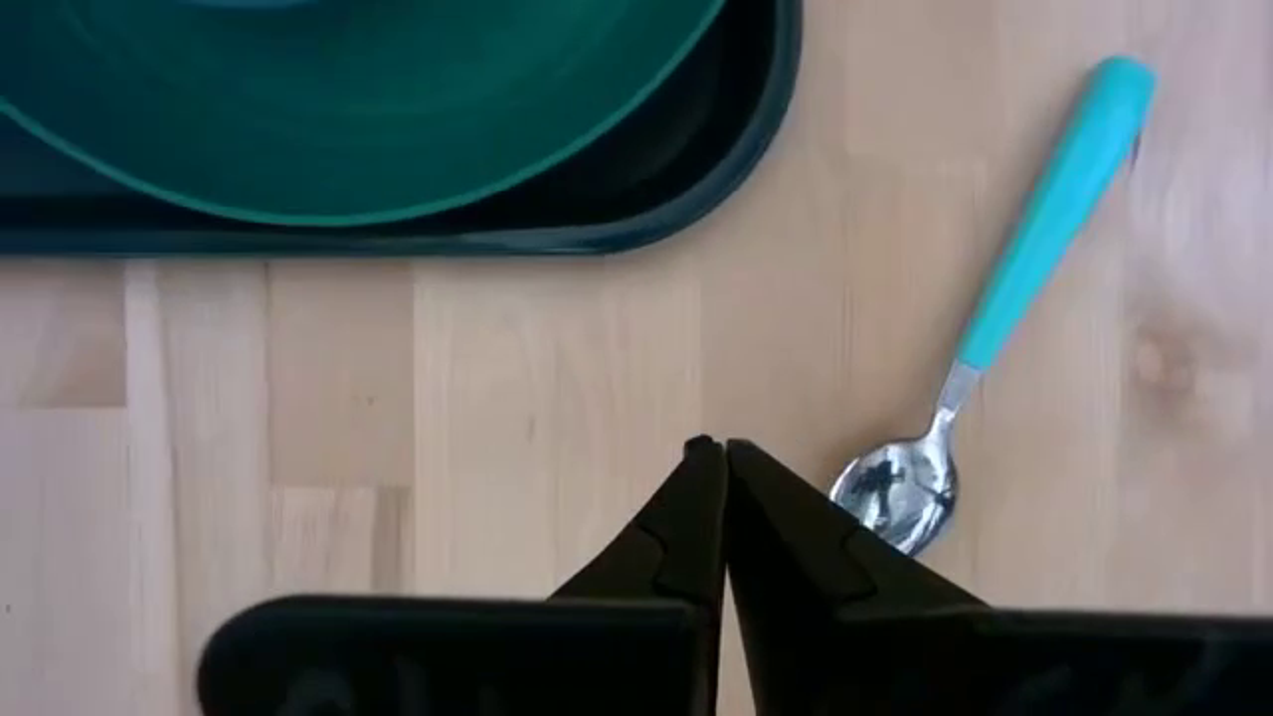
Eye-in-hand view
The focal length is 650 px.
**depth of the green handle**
8.0 in.

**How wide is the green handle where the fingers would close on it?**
0.7 in.

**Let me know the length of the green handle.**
4.4 in.

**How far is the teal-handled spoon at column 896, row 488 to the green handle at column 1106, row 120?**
5.3 in.

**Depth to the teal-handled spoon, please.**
8.1 in.

